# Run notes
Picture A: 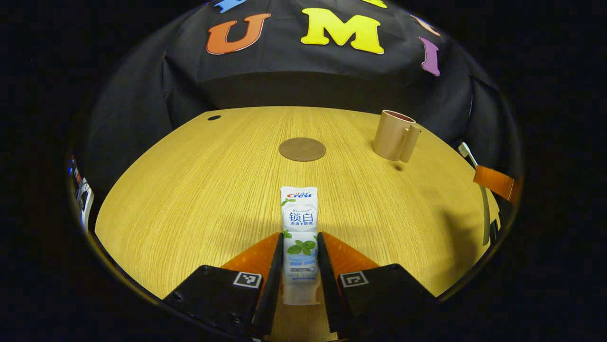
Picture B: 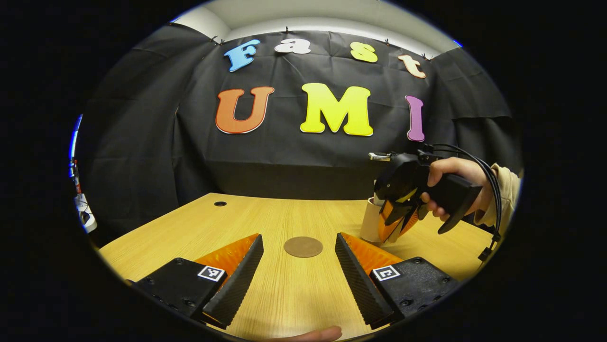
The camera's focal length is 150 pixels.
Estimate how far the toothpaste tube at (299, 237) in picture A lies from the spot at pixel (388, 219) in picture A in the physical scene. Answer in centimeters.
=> 12.9 cm
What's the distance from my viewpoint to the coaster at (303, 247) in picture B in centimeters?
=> 30.5 cm
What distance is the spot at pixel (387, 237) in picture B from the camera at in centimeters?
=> 24.1 cm
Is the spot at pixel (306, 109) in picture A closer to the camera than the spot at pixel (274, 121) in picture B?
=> yes
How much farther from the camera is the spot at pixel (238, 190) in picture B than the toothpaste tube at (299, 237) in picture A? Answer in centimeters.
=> 54.4 cm
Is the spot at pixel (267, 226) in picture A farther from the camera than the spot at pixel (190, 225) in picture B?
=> no
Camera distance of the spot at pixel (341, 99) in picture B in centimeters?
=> 61.8 cm
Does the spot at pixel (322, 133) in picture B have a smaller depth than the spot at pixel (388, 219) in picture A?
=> no
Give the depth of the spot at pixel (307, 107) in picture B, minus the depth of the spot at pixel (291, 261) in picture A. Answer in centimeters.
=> 52.5 cm
